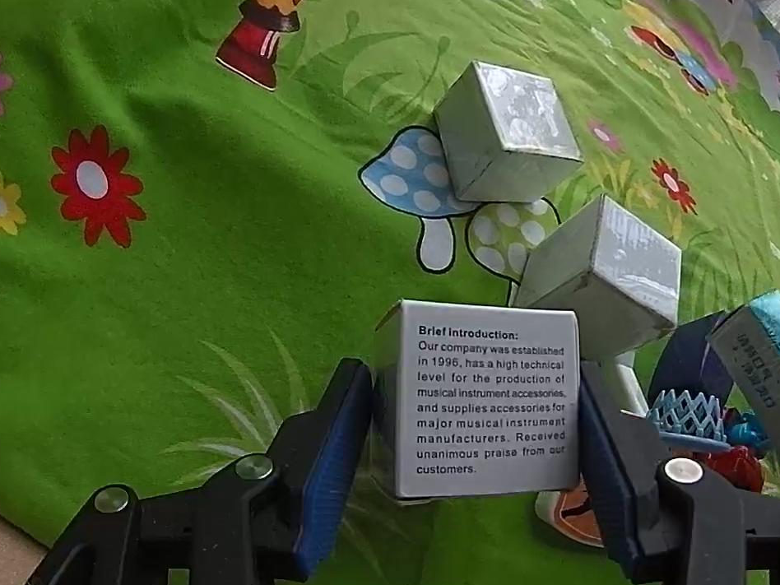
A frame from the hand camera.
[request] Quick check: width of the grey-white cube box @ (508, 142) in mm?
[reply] 49 millimeters.
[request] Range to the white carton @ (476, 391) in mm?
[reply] 98 millimeters.
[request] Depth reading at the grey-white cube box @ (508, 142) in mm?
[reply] 170 millimeters.
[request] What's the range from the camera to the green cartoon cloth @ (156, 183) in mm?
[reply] 132 millimeters.
